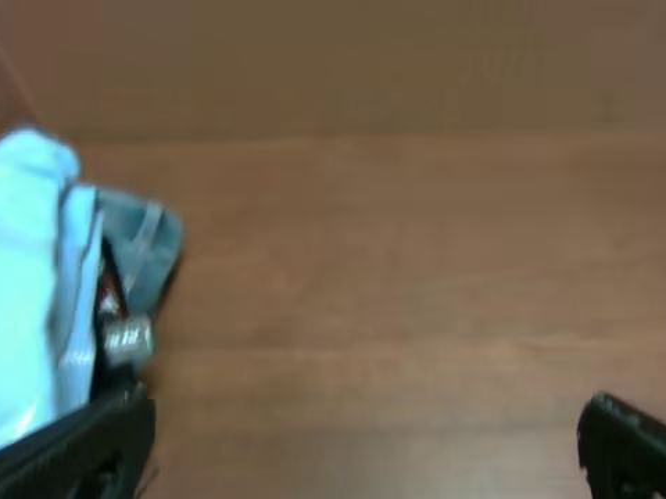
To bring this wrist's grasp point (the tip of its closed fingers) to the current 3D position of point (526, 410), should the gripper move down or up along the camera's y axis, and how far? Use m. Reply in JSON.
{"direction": "down", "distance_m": 0.081}

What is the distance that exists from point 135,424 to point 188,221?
44.3 centimetres

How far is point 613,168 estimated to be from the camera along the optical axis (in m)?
0.539

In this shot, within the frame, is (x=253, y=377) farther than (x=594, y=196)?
No

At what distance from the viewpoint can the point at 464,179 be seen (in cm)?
54.2

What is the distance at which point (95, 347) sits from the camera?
30.2 cm

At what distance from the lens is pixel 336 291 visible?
413 mm

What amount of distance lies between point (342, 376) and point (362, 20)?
1.417 ft

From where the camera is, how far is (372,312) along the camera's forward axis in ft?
1.283

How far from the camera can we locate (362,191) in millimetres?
535

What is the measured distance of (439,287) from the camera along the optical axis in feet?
1.339

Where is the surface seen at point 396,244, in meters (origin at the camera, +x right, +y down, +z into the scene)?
(0.065, -0.005, 0.457)

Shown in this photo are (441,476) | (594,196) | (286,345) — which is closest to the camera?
(441,476)

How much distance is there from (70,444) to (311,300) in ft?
1.104

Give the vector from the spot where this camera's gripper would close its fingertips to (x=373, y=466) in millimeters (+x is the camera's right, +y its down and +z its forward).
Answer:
(20, 108, 196)

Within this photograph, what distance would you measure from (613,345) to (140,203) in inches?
16.61

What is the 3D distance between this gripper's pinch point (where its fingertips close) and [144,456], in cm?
4.7

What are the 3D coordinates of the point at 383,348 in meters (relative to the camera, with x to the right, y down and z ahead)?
(0.041, 0.080, 0.362)

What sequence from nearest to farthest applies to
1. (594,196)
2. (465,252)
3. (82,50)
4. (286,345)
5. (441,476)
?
1. (441,476)
2. (286,345)
3. (465,252)
4. (594,196)
5. (82,50)

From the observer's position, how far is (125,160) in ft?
2.070

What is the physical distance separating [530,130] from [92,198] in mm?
557

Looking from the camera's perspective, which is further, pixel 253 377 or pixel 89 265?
pixel 253 377

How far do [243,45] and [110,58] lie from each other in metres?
0.173

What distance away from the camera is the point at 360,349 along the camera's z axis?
14.26 inches

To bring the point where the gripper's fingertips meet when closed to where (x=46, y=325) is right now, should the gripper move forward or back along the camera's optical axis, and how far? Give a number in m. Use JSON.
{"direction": "forward", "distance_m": 0.142}

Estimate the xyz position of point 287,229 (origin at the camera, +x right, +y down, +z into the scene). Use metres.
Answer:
(-0.047, -0.022, 0.490)
